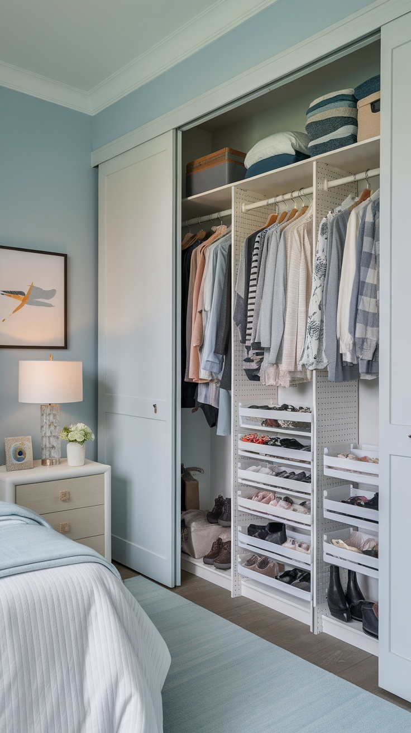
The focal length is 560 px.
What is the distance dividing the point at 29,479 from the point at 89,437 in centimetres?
42

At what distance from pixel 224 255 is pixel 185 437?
124 centimetres

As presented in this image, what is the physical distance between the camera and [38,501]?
2898 mm

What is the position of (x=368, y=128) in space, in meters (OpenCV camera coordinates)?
(0.66, -0.97, 2.27)

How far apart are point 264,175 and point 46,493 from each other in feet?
6.43

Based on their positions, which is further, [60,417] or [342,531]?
[60,417]

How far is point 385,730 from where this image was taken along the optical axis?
6.02ft

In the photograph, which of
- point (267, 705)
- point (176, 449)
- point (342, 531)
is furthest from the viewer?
point (176, 449)

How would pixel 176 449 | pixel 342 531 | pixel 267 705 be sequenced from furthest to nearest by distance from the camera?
1. pixel 176 449
2. pixel 342 531
3. pixel 267 705

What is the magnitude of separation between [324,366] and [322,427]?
0.33m

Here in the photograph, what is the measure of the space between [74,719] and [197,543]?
5.94ft

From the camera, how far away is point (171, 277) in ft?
10.0

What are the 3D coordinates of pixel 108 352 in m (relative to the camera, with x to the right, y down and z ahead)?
(-0.62, -0.09, 3.56)

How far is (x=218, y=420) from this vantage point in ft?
10.3

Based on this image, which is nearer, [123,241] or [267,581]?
[267,581]

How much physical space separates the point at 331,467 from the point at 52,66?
108 inches

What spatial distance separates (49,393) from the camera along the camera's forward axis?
2967 millimetres

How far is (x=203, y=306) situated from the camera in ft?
10.1

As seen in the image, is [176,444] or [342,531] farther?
[176,444]

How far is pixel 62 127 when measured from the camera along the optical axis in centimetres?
352

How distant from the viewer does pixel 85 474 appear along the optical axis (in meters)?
3.06

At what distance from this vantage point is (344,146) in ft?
7.79

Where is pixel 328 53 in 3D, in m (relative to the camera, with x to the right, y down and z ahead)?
(0.49, -1.24, 2.21)
